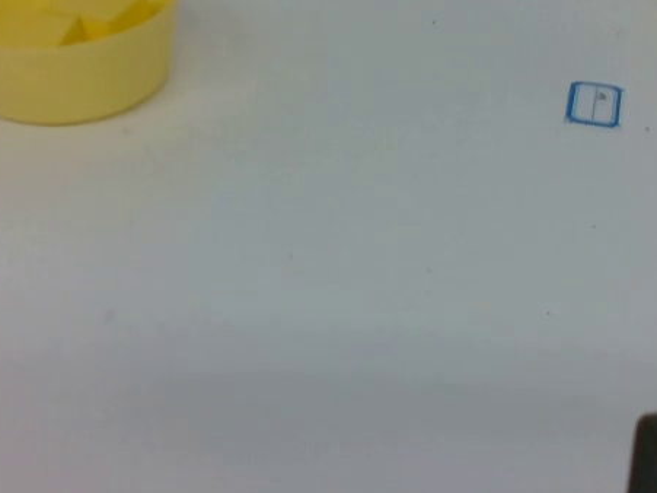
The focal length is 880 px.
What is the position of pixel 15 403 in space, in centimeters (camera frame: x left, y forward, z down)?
(11.1, 31.9, 5.6)

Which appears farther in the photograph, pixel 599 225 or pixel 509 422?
pixel 599 225

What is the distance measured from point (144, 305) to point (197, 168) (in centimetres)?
9.1

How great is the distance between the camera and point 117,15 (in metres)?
0.470

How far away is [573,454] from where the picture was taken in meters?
0.304

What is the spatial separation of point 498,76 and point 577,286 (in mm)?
165

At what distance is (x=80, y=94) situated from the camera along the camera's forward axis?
42.6 centimetres

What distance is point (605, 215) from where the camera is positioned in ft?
1.308

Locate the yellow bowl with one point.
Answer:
(53, 82)

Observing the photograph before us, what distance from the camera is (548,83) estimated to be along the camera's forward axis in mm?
481

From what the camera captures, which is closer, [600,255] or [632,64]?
[600,255]

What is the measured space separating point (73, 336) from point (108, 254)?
46mm

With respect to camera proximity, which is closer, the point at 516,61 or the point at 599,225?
the point at 599,225

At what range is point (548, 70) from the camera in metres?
0.491

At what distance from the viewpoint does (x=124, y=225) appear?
0.391 m

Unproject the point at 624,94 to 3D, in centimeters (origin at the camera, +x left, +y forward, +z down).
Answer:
(-15.9, 47.4, -8.2)

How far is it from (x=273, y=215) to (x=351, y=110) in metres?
0.094

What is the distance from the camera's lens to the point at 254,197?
0.406 meters
